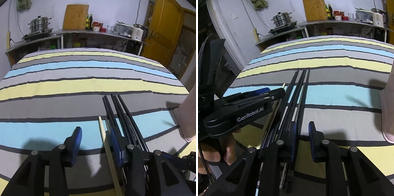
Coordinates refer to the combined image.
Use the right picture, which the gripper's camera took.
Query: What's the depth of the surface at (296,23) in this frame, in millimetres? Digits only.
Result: 1050
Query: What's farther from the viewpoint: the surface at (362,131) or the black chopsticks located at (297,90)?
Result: black chopsticks located at (297,90)
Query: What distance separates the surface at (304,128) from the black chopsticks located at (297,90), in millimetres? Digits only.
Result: 79
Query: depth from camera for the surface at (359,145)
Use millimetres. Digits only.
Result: 86
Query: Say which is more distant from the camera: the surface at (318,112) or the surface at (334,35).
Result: surface at (334,35)
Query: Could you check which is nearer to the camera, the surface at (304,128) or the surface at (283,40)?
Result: surface at (304,128)
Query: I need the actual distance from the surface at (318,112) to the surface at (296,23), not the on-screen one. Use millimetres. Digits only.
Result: 1464
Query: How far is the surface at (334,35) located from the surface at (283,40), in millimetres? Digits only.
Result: 1031
